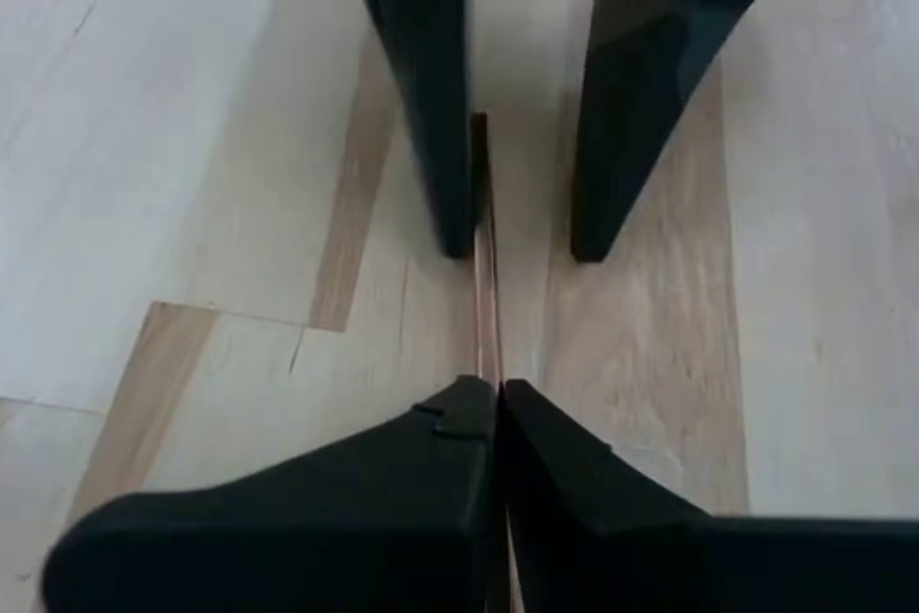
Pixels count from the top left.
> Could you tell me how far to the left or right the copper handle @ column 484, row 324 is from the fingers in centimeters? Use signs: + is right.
-0.2
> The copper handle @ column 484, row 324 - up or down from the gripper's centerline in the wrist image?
up
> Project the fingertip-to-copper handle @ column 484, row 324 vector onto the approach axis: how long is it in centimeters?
0.7
